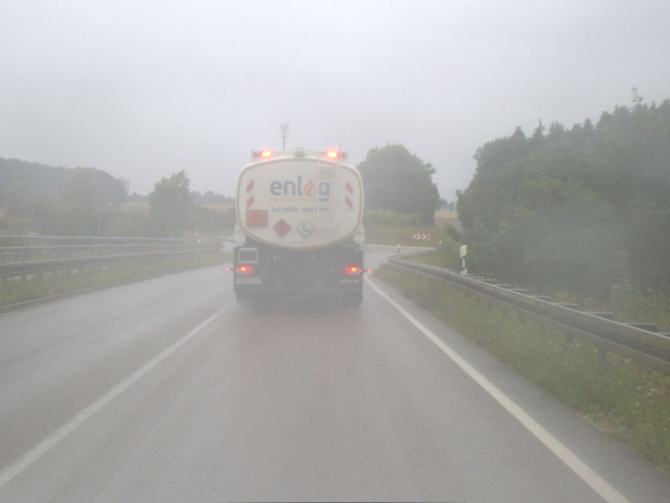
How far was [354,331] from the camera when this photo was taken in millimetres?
26366

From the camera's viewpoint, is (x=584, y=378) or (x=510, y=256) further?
(x=510, y=256)

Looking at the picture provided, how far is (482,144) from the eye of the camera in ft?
85.7

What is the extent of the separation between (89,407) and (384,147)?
1479 cm

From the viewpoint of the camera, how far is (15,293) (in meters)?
27.2

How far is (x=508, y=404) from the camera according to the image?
499 inches

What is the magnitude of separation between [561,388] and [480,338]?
6.39 meters

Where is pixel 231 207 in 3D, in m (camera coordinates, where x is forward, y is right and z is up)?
(26.32, -1.90, 0.80)

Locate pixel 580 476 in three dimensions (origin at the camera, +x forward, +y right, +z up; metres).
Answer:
(9.01, 1.54, -1.40)

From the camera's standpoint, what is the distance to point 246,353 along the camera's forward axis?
26265 millimetres

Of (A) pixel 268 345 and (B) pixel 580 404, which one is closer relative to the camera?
(B) pixel 580 404

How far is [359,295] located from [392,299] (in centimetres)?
63

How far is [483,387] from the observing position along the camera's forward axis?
46.2 ft

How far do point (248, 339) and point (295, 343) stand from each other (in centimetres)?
85

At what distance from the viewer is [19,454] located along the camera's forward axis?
31.1 ft

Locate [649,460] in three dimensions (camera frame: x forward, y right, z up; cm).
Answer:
(964, 211, -139)

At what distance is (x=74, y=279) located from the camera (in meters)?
33.8

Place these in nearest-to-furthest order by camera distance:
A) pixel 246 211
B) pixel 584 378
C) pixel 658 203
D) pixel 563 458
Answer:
pixel 563 458
pixel 584 378
pixel 246 211
pixel 658 203

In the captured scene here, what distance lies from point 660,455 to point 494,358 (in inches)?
311

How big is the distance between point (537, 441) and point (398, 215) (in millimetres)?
15979

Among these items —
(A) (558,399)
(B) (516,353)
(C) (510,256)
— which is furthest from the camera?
(C) (510,256)

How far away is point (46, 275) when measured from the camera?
34.7 meters

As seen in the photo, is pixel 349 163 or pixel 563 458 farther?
pixel 349 163
